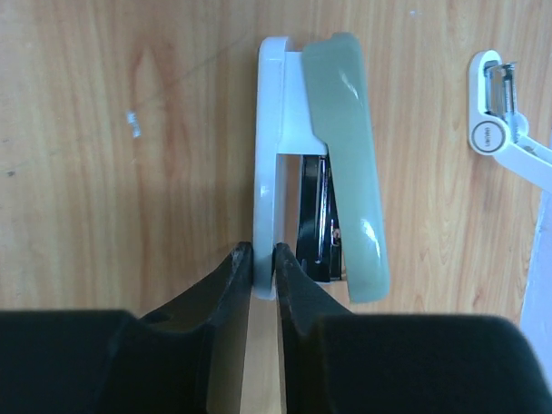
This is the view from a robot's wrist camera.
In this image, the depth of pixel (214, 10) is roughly 5.4 inches.
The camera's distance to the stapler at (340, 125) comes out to 5.1 inches.
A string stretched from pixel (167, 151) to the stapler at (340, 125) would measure 2.6 inches.
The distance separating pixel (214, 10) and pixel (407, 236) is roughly 6.7 inches.
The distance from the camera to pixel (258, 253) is 5.4 inches.
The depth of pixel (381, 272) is 5.4 inches.
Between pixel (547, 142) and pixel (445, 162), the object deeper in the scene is pixel (547, 142).
